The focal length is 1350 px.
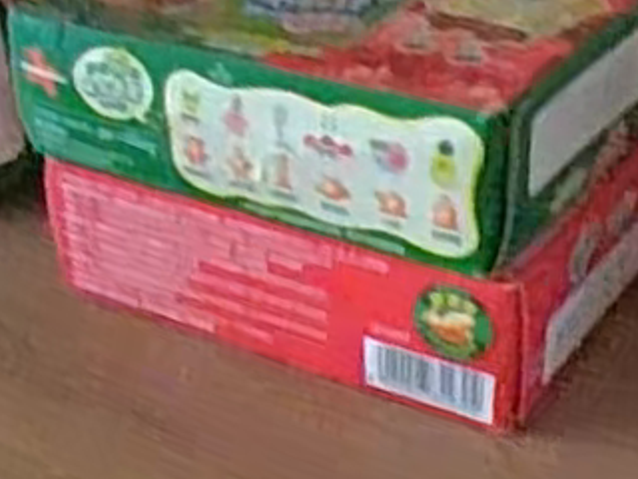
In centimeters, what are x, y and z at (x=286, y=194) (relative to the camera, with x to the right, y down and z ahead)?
(-0.8, -1.0, 31.3)

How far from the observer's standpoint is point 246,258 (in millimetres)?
332

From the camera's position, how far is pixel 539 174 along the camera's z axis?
0.295 metres

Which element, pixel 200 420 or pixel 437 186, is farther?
pixel 200 420

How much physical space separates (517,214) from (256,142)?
6.1 cm

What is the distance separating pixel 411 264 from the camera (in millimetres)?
306

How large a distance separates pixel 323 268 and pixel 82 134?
73 mm

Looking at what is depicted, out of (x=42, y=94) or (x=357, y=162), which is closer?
(x=357, y=162)

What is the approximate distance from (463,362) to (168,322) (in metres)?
0.084

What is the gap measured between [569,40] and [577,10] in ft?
0.050

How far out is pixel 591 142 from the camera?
317 millimetres

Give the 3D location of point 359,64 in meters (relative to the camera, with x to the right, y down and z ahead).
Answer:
(0.008, -0.037, 0.297)

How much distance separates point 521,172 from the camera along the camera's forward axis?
288mm

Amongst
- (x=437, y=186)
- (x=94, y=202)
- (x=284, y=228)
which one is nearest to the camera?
(x=437, y=186)

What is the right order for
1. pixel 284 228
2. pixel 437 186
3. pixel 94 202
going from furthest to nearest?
pixel 94 202 → pixel 284 228 → pixel 437 186

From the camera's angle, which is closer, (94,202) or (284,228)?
(284,228)

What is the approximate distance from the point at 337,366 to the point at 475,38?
84 mm

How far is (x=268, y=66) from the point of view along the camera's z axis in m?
0.305

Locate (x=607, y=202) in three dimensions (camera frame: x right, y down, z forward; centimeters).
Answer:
(6.8, -0.8, 33.3)

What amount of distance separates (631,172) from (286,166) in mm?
90

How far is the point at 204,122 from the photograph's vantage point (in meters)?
0.317

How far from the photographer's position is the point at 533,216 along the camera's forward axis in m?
0.296

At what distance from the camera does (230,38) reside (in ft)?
1.040
